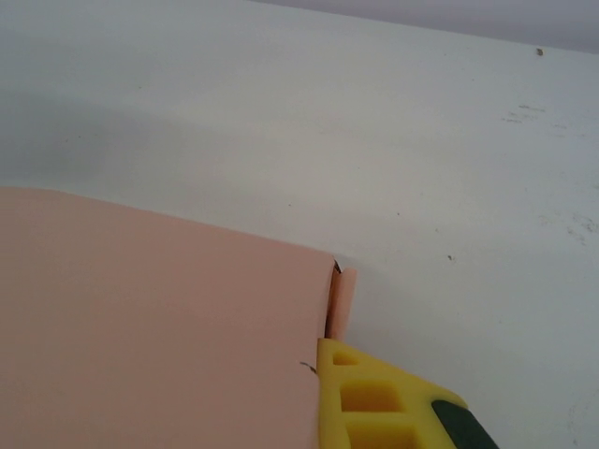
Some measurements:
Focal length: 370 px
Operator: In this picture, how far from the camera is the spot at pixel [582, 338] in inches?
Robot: around 7.1 in
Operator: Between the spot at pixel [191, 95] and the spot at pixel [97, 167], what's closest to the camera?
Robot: the spot at pixel [97, 167]
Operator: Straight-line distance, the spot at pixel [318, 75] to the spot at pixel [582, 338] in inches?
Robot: around 10.8 in
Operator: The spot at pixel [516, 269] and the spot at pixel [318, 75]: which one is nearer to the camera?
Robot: the spot at pixel [516, 269]
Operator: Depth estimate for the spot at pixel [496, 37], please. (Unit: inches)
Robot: around 15.2 in
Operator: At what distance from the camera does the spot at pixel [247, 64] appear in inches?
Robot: around 13.2 in
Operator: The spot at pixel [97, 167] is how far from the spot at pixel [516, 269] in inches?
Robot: around 10.5 in
